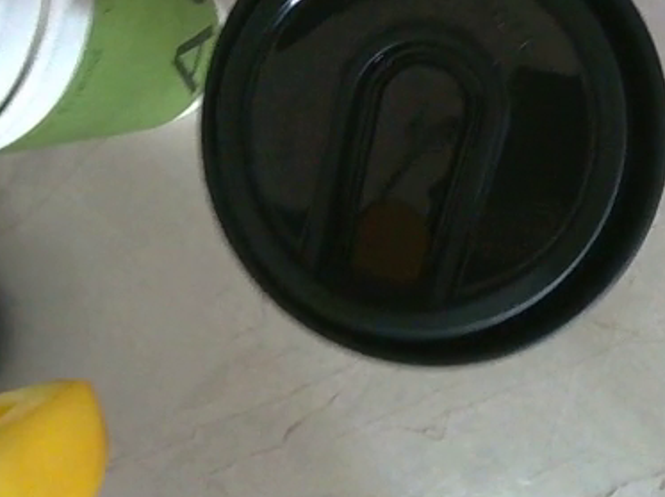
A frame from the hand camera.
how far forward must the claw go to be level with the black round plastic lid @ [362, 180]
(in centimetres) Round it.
4 cm

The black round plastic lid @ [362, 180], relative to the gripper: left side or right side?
left

